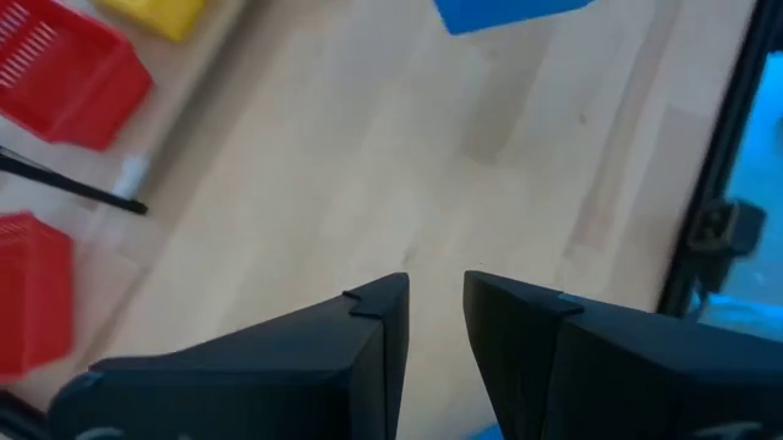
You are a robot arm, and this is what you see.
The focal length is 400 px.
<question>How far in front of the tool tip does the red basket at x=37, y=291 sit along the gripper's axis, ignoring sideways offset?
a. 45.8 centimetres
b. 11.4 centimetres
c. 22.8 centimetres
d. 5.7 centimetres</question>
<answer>c</answer>
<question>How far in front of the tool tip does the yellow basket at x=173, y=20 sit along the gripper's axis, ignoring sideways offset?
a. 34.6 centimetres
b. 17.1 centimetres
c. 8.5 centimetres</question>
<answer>a</answer>
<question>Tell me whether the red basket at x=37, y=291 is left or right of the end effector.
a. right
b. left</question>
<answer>b</answer>
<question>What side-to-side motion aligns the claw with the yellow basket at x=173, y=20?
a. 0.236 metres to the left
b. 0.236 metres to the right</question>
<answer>a</answer>
